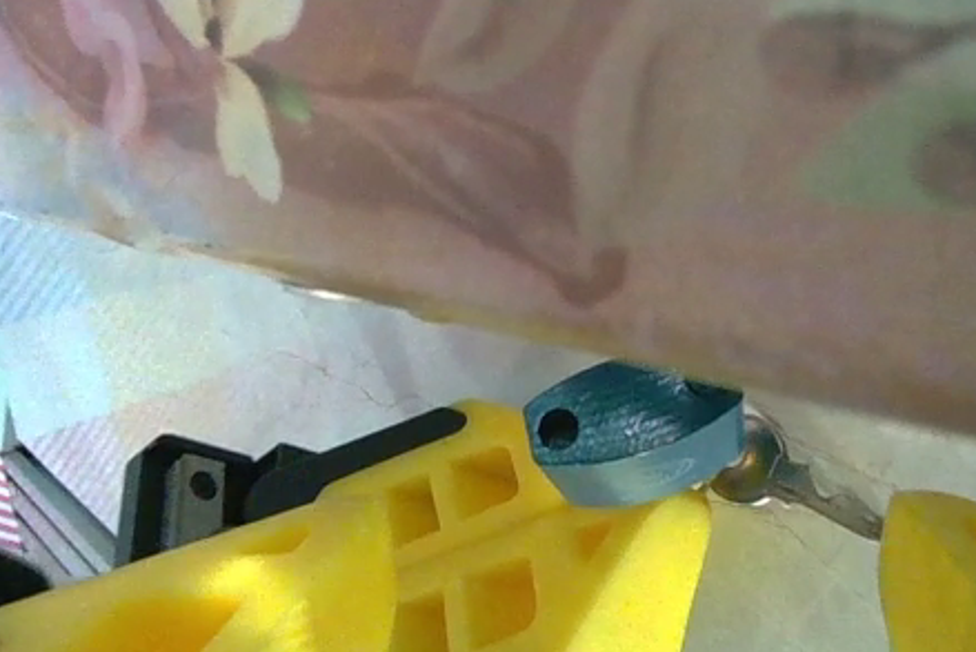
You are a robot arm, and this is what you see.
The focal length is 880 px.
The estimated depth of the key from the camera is six inches.
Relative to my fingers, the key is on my right.
